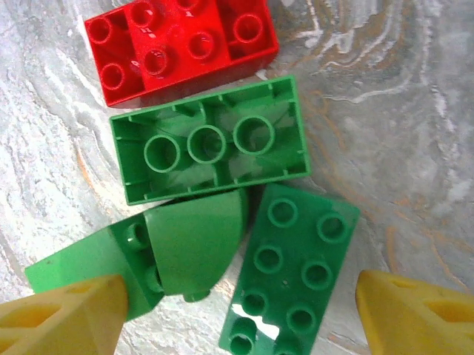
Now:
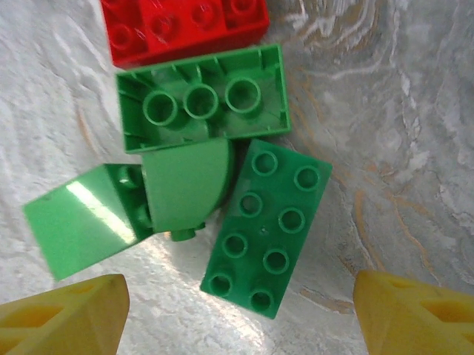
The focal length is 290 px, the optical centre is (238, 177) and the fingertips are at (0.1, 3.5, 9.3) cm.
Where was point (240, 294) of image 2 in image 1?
[263, 353]
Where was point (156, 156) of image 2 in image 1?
[161, 212]
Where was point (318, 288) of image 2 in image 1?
[348, 333]
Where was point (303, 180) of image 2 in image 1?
[327, 229]
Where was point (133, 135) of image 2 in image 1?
[135, 184]
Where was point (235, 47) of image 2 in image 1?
[242, 76]
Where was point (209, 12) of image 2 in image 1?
[209, 42]
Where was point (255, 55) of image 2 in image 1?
[265, 88]
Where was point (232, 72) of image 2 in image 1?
[239, 104]
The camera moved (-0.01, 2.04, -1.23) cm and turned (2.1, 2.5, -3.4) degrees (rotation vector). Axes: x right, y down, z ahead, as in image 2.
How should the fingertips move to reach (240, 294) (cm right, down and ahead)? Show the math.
In image 1: (263, 353)
Lens distortion: small
Without the rotation = (263, 353) rotated by (-2.1, -2.5, 3.4) degrees = (240, 368)
Shift in y = 368 - 294 = 74 px
Pixels from centre = 368 - 177 = 191 px
Depth = (focal length * move down - pixels from centre * move ahead) / shift = (290 * 2.04 - 191 * (-1.23)) / 74 = (591.6 - (-234.93)) / 74 = 826.53 / 74 = 11.2 cm
Right of the camera = (x - centre x) * depth / focal length = (240 - 238) * 11.2 / 290 = 0.1 cm
Down from the camera = (y - centre y) * depth / focal length = (294 - 177) * 11.2 / 290 = 4.5 cm
Offset = (right, down, depth) - fingertips = (0.1, 4.5, 11.2) - (0.1, 3.5, 9.3) = (0.0, 1.0, 1.9) cm
If I closed now, would that point be between the fingertips? maybe
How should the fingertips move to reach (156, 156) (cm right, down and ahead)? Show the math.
In image 1: (161, 212)
Lens distortion: small
Without the rotation = (161, 212) rotated by (-2.1, -2.5, 3.4) degrees = (145, 218)
Shift in y = 218 - 156 = 62 px
Pixels from centre = 218 - 177 = 41 px
Depth = (focal length * move down - pixels from centre * move ahead) / shift = (290 * 2.04 - 41 * (-1.23)) / 62 = (591.6 - (-50.43)) / 62 = 642.03 / 62 = 10.4 cm
Right of the camera = (x - centre x) * depth / focal length = (156 - 238) * 10.4 / 290 = -2.9 cm
Down from the camera = (y - centre y) * depth / focal length = (156 - 177) * 10.4 / 290 = -0.8 cm
Offset = (right, down, depth) - fingertips = (-2.9, -0.8, 10.4) - (0.1, 3.5, 9.3) = (-3.0, -4.3, 1.1) cm
If I closed now, would that point be between the fingertips? no
